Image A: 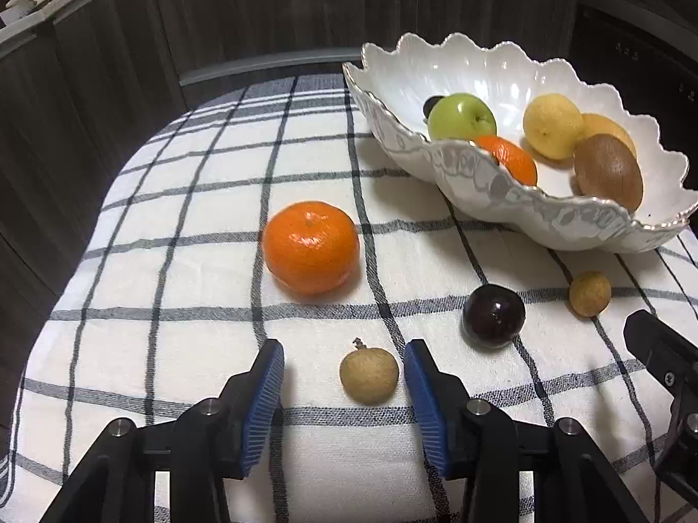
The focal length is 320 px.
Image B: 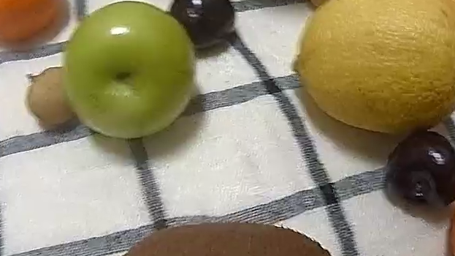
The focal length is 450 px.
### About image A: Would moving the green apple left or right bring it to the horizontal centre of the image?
left

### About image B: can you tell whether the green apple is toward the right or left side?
left

